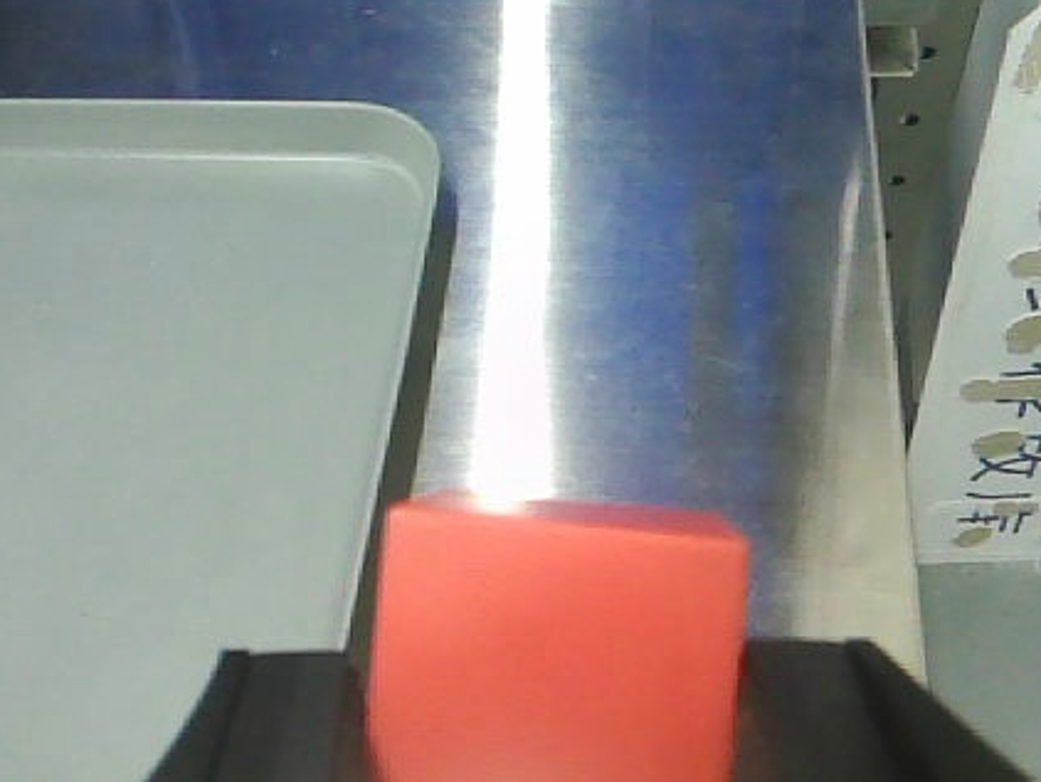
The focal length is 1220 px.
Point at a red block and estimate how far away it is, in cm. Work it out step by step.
Location: (558, 642)
Opposite edges: (372, 684), (733, 713)
Size in pixels = sqrt((733 - 372)**2 + (713 - 684)**2) = 362 px
Physical size ~ 3.1 cm
Distance = focal length * physical size / size in pixels = 1220 * 3.1 / 362 = 10.4 cm
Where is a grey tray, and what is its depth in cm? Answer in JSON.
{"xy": [82, 346], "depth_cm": 36.7}
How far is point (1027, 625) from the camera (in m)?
1.107
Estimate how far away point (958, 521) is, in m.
1.096
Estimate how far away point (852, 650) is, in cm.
10.8
